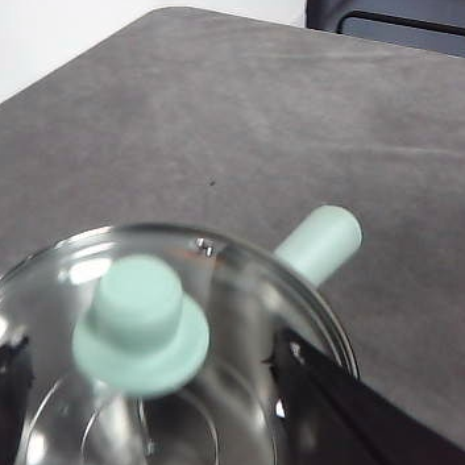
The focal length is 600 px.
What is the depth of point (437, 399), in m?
0.373
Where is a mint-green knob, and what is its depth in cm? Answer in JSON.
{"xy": [140, 339], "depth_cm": 20.1}
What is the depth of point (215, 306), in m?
0.281
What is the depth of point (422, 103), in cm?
64.9
